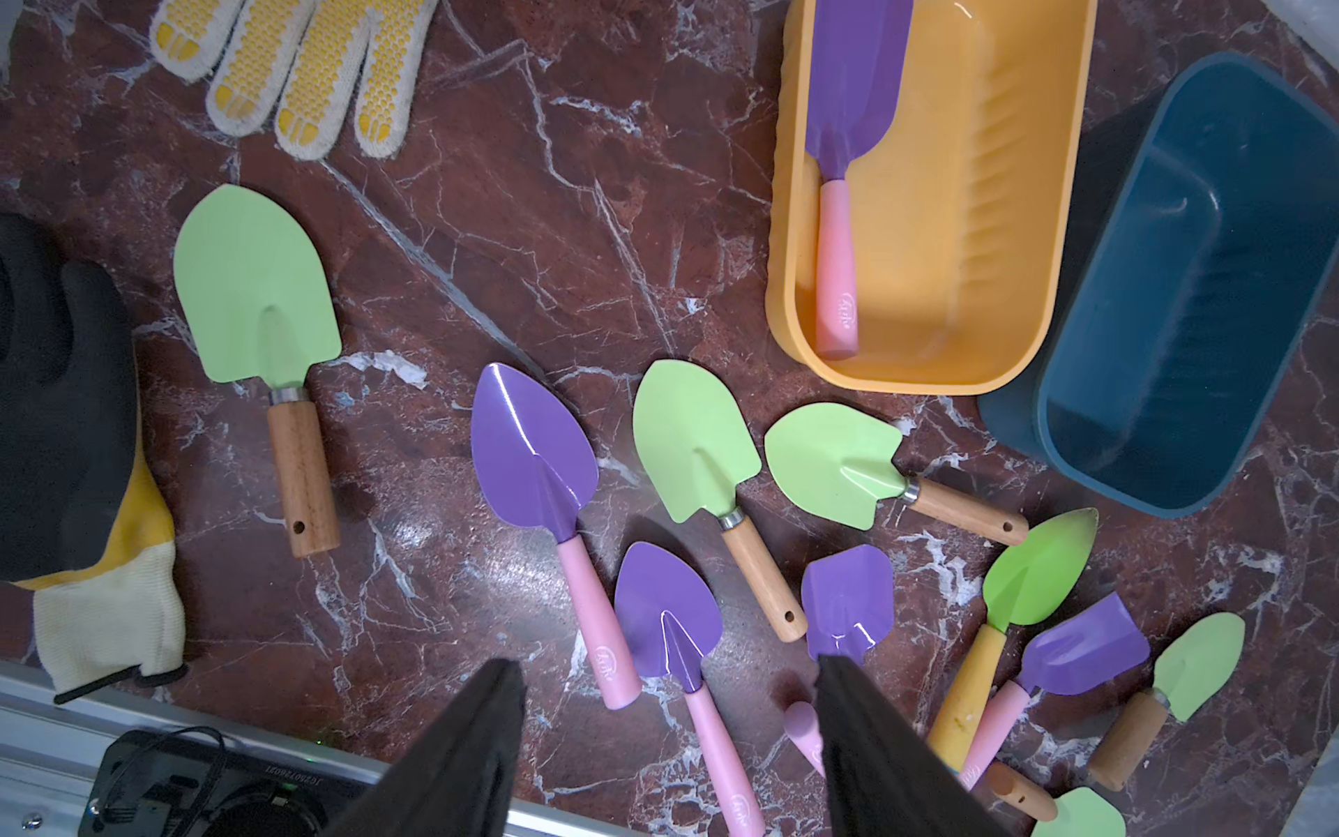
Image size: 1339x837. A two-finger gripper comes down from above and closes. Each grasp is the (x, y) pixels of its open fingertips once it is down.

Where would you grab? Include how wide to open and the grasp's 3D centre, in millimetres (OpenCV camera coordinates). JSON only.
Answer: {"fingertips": [[938, 534], [961, 474]], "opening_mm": 44, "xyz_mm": [205, 60, 338]}

